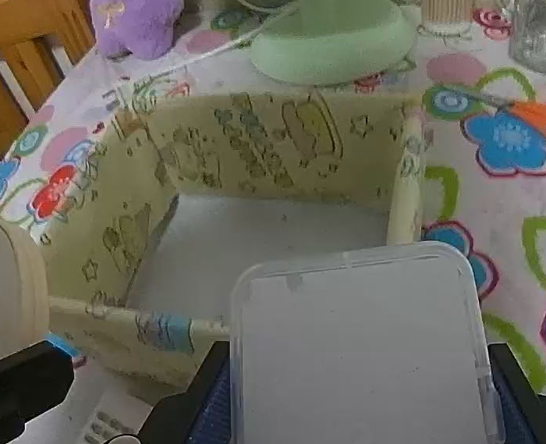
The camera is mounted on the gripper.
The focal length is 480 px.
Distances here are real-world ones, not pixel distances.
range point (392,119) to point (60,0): 0.567 metres.
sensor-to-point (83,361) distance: 0.313 metres.
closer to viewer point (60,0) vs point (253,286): Point (253,286).
